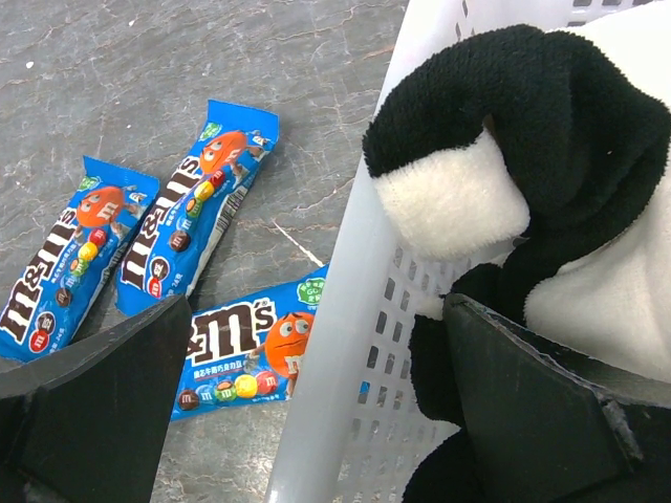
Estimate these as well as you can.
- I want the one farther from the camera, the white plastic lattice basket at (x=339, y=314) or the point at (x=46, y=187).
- It would be the point at (x=46, y=187).
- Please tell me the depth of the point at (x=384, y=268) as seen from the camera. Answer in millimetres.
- It's about 131 mm away.
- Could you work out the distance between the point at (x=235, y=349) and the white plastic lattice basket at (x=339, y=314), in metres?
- It comes to 0.104 m.
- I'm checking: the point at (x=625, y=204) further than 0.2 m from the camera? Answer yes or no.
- no
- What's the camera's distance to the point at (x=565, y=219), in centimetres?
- The depth is 14.4 cm.
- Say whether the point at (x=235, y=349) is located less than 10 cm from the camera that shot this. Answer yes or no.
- no
